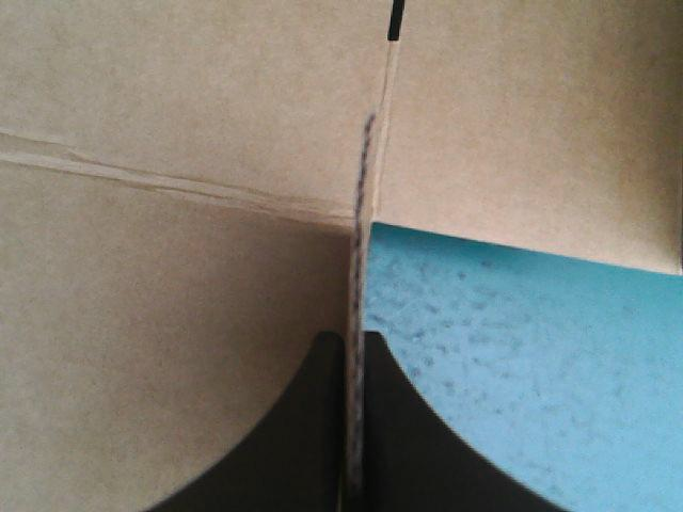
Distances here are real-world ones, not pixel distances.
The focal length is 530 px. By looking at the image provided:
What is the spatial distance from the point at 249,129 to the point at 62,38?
0.069 metres

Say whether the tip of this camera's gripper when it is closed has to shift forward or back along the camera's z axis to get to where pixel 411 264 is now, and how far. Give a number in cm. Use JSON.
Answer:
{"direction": "forward", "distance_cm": 8.3}

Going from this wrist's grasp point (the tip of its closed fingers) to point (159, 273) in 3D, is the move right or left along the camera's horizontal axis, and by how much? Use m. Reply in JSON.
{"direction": "left", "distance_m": 0.064}

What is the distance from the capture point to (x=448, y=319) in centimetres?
20.7

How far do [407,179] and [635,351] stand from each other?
0.124 m

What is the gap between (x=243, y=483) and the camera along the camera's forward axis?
65 mm

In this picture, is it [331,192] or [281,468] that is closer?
[281,468]

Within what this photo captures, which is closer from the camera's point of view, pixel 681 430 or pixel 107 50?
pixel 107 50

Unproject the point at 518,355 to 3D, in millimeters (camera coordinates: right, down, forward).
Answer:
(71, 50, 214)

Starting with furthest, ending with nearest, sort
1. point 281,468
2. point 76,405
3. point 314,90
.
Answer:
point 314,90, point 76,405, point 281,468

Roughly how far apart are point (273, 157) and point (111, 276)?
0.229ft

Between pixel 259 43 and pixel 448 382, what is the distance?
0.148 m

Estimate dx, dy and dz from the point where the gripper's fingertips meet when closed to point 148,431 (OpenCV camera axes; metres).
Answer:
(-0.066, 0.035, 0.056)

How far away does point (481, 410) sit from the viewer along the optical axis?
0.682ft

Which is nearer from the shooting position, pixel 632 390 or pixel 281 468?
pixel 281 468

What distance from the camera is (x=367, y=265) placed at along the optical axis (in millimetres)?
201

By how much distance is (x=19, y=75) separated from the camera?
0.586ft

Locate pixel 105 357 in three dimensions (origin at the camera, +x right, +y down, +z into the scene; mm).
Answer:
(-78, 42, 176)

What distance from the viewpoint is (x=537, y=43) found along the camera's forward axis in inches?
8.93

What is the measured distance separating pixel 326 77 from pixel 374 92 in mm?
20

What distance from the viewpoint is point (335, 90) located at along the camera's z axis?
20.4 cm

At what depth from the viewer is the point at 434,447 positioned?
0.075 m

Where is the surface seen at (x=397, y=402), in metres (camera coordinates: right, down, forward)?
(0.009, 0.028, 0.088)

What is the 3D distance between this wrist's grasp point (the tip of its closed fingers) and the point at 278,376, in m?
0.073

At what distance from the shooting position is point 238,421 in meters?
0.184

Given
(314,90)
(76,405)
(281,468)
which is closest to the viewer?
(281,468)

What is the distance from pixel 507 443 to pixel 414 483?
0.164 metres
